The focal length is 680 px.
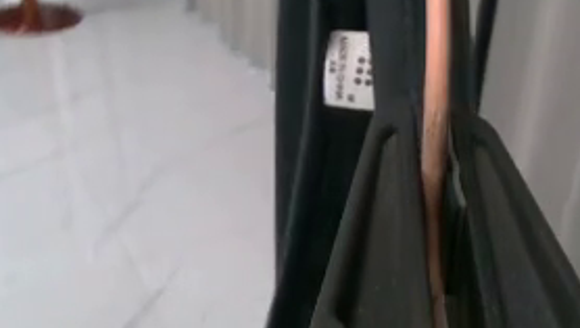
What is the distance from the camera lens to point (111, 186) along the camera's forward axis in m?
1.98

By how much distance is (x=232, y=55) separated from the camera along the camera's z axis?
2751mm

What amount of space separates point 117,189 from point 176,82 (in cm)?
68.4

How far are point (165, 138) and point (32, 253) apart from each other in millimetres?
611

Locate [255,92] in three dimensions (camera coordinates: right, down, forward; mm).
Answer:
(-121, -259, 2477)

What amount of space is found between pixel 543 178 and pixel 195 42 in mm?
1766

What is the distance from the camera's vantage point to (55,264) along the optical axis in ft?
5.59

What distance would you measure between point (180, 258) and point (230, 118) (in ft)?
2.34

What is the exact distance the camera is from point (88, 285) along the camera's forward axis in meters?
1.64

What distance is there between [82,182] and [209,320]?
26.17 inches

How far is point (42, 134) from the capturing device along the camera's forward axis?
2.21m

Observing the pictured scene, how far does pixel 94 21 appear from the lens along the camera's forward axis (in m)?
3.02

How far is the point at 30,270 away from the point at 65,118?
2.470 feet

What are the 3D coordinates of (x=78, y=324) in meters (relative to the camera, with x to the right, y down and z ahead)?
(-0.456, 0.348, 1.539)

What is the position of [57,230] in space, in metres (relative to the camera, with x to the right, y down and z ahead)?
(-0.591, 0.169, 1.814)

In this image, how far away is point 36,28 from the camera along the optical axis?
2.94 m

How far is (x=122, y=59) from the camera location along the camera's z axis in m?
2.69

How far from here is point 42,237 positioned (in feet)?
5.87
